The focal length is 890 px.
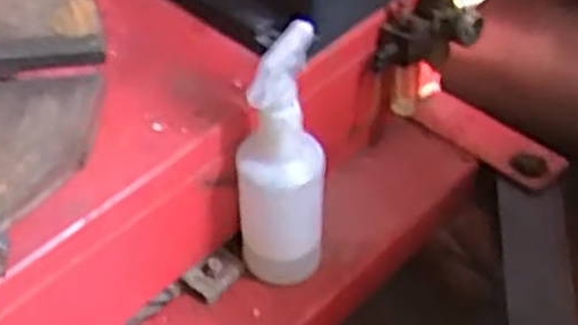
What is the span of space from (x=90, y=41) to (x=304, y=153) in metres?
0.267

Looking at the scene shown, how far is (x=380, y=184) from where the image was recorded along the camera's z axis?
3.518ft

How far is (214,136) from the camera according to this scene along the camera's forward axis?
866 millimetres

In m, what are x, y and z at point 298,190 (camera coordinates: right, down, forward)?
(0.009, 0.028, 0.870)

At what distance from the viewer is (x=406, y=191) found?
1072 mm

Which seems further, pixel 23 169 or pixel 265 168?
pixel 265 168

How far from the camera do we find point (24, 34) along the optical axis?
2.236ft

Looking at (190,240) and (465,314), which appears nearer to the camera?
(190,240)

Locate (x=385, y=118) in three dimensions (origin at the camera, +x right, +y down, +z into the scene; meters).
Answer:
(0.121, -0.055, 1.107)

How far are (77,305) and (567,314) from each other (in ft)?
1.703

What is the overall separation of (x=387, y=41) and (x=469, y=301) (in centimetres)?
32.5

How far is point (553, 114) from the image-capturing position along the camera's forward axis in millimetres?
1372

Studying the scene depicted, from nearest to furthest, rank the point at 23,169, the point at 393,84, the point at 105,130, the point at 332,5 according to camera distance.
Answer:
the point at 23,169, the point at 105,130, the point at 332,5, the point at 393,84

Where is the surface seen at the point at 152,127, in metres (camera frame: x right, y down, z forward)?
(-0.133, -0.034, 0.866)

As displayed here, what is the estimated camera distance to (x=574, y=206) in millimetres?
1421

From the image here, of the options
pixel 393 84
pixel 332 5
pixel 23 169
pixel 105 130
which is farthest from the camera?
pixel 393 84

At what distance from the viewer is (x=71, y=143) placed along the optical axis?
1.960ft

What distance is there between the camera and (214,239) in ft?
3.205

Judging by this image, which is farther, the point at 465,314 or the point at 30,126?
the point at 465,314

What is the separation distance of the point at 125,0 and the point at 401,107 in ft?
1.152

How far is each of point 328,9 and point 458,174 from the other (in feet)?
0.959

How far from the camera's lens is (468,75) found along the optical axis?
1387 millimetres

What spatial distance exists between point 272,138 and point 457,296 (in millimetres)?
356
